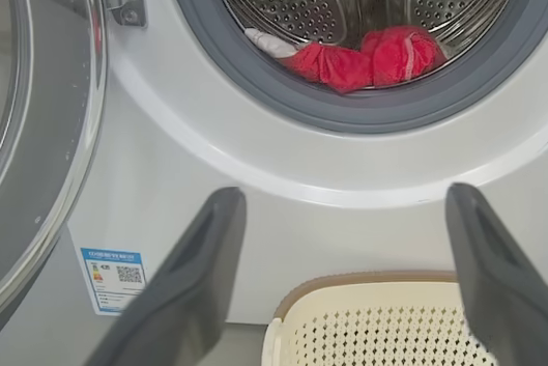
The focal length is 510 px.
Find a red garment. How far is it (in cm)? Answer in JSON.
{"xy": [401, 49], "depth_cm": 52.5}
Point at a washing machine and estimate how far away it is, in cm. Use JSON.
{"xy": [37, 145], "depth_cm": 29.7}
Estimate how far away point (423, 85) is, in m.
0.500
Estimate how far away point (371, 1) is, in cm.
76.5
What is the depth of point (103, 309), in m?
0.622
